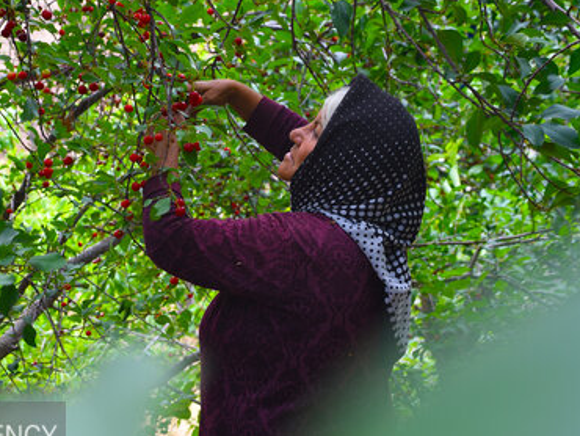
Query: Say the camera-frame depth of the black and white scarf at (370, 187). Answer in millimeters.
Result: I'd say 1624 millimeters.
